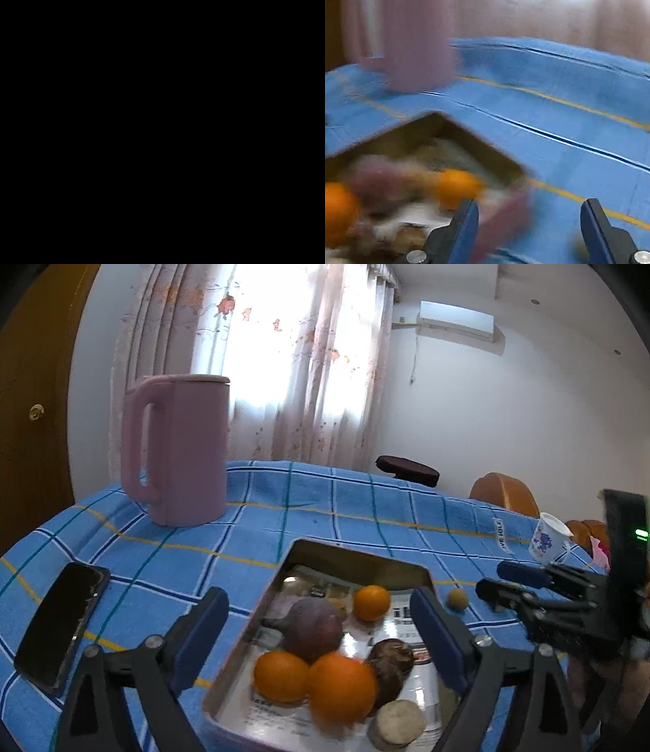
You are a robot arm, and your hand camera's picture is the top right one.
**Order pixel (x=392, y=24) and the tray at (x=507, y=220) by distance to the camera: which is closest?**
The tray at (x=507, y=220) is closer to the camera.

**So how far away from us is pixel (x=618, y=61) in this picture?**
Close to 36.4 centimetres.

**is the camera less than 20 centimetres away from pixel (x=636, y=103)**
no

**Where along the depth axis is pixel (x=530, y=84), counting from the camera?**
Its depth is about 41.2 centimetres.

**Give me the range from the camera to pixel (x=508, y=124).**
Looks like 33.9 centimetres.

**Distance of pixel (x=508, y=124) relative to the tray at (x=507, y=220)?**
Estimated: 17.0 centimetres.

